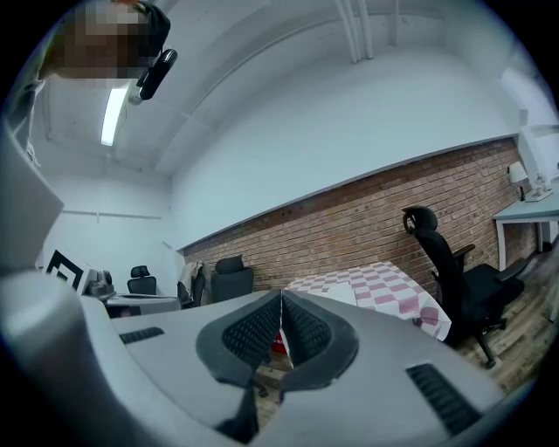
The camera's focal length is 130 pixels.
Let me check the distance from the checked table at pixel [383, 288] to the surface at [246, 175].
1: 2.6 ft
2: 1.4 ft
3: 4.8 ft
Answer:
3: 4.8 ft
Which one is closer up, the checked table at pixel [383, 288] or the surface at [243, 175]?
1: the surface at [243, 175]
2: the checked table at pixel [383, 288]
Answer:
2: the checked table at pixel [383, 288]
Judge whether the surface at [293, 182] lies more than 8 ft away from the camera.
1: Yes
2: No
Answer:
2: No
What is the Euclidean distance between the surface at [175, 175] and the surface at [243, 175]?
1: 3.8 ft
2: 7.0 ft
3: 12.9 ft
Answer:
2: 7.0 ft
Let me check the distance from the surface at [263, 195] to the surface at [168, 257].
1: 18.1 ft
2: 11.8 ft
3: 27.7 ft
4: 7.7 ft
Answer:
4: 7.7 ft
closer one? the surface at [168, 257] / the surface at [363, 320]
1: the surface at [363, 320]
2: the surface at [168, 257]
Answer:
1: the surface at [363, 320]
